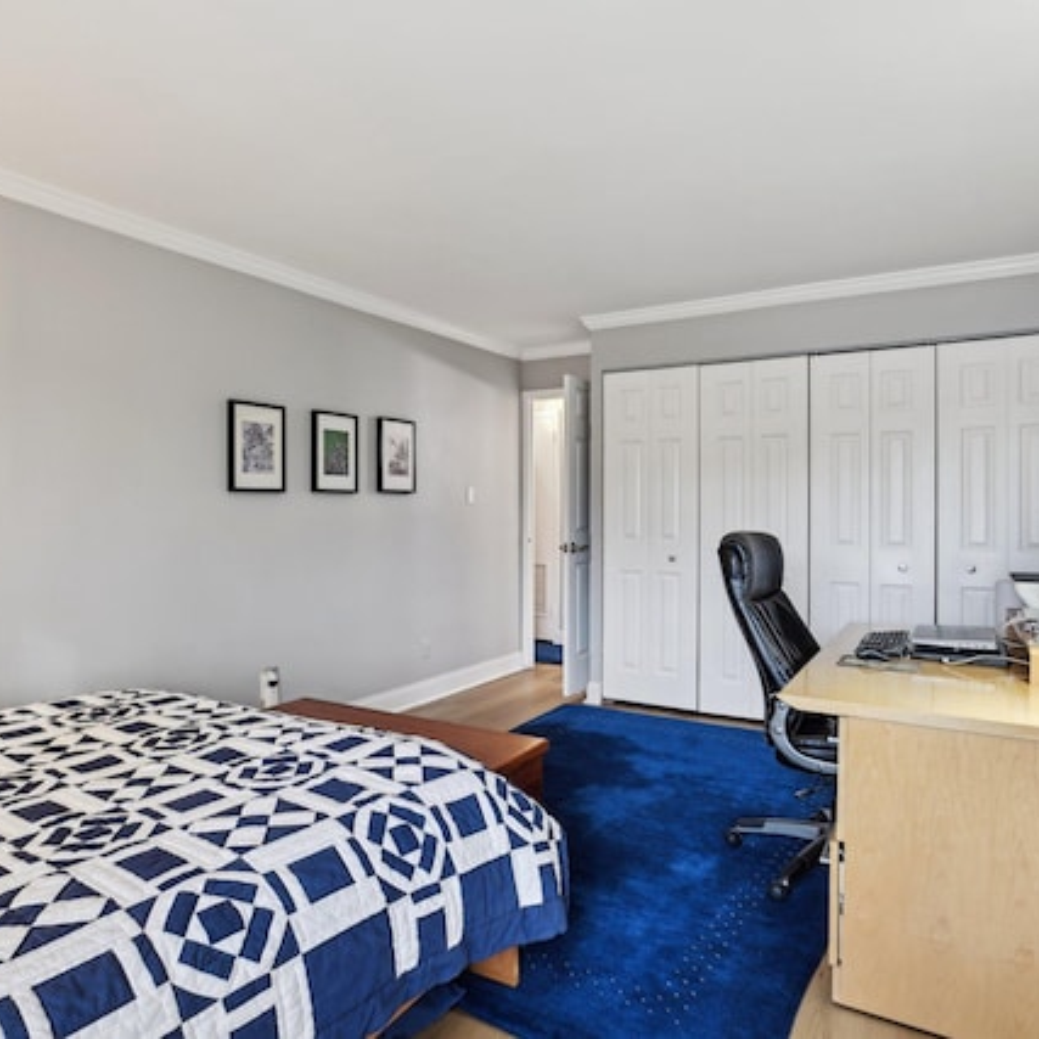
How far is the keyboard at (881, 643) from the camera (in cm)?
254.1
